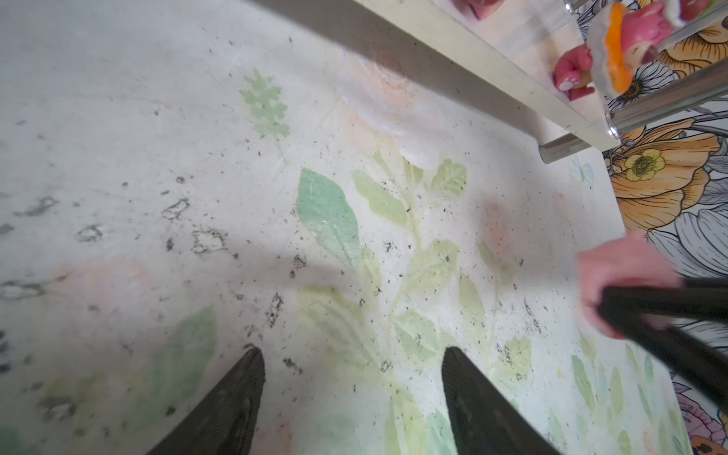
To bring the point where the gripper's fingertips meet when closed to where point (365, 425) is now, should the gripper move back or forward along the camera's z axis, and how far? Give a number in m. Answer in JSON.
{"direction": "forward", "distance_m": 0.023}

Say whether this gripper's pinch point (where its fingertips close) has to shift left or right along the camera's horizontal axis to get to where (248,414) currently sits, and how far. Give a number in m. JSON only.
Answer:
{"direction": "left", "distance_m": 0.034}

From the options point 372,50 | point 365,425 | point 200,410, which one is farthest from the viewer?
point 372,50

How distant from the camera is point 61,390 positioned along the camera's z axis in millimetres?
72

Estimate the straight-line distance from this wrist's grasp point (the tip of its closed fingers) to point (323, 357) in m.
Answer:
0.025

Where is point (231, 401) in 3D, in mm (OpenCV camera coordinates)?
(-34, 48, 71)

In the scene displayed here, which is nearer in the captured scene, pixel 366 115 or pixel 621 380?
pixel 366 115

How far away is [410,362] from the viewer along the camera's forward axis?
139mm

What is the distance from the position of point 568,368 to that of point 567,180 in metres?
0.241

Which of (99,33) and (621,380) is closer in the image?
(99,33)

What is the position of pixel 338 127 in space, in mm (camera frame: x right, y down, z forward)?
(-10, -50, 151)

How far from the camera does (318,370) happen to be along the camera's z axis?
4.38 inches

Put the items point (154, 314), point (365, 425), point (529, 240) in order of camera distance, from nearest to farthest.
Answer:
point (154, 314) < point (365, 425) < point (529, 240)

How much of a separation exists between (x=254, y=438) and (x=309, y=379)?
0.026m

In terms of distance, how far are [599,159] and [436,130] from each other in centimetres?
49.9

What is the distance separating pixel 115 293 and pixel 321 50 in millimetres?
153

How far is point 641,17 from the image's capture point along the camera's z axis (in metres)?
0.154

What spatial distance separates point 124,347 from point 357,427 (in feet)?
0.312

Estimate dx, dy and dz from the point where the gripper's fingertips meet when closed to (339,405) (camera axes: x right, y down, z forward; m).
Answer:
(-0.006, 0.026, 0.018)

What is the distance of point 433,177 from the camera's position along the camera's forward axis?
0.623 ft

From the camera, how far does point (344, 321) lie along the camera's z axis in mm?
123

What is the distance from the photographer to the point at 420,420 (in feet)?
0.437

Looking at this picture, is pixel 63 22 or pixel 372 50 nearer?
pixel 63 22

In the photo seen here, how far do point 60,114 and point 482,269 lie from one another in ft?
0.770

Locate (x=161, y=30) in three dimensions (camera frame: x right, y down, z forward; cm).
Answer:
(-8.3, -7.6, 11.0)

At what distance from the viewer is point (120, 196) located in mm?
89

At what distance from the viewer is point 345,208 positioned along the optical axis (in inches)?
5.48
